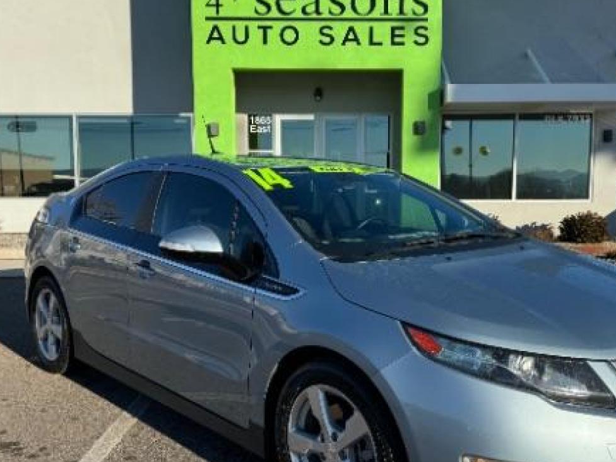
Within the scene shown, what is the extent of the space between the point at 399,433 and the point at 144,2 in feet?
43.2

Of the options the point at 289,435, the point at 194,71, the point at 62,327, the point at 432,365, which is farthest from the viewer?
the point at 194,71

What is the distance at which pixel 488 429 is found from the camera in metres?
2.31

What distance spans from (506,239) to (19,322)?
508cm

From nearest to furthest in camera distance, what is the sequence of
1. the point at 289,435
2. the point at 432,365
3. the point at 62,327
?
the point at 432,365, the point at 289,435, the point at 62,327

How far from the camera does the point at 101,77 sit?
46.6 feet

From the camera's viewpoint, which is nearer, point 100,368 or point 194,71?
point 100,368

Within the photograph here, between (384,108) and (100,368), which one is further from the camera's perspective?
(384,108)

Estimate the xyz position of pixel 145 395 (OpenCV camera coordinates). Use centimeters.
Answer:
(-98, 100, 423)

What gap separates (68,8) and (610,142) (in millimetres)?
11196

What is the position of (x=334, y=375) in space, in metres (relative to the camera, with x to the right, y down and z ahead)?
(0.11, 0.58, 2.73)

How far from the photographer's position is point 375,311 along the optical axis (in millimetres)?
2669

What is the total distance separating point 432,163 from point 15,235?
837cm

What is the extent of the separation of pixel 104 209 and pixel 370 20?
9.24 meters

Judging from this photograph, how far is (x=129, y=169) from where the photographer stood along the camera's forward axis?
4.64 meters

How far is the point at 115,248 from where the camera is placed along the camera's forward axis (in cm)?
429

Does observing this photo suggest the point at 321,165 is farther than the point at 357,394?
Yes

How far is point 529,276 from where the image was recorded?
3.01 m

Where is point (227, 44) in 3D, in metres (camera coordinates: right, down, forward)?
(-1.48, -3.44, 12.90)

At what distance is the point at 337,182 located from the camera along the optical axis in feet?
12.7

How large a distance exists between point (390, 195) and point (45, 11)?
40.6 ft

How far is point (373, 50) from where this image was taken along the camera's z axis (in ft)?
42.2

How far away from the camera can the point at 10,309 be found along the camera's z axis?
754 centimetres
